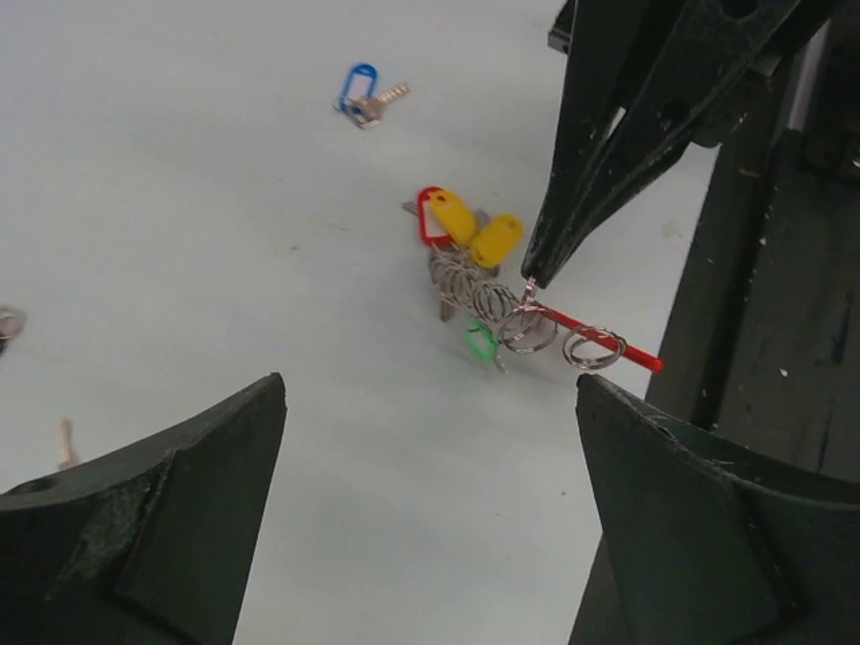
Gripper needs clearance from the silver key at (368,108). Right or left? right
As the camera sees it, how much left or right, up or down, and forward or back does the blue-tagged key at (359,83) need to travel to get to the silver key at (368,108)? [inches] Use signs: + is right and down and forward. 0.3, 0.9, -0.4
